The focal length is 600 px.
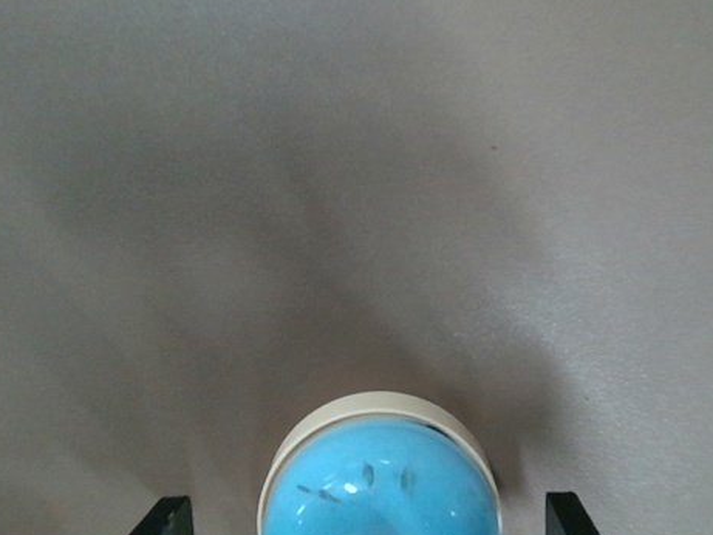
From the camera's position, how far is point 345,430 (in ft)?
0.471

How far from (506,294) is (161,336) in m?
0.093

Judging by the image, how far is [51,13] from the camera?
6.33 inches

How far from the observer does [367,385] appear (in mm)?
162

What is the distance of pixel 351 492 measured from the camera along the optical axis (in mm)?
130

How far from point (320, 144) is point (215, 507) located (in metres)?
0.104

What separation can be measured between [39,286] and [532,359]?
0.133 meters

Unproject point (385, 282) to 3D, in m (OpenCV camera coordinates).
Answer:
(0.008, 0.004, 0.159)

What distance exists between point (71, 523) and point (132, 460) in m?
0.026

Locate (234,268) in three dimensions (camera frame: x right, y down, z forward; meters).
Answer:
(-0.032, 0.000, 0.162)

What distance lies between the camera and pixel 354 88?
156 mm

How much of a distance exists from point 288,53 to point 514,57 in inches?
2.29

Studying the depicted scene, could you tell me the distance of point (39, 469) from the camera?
170mm

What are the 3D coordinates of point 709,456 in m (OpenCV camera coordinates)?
(0.098, 0.053, 0.156)

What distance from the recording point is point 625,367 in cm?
15.6

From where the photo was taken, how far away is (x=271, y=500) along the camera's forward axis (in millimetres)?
142

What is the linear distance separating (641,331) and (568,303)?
0.070 ft

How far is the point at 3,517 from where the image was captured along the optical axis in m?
0.172
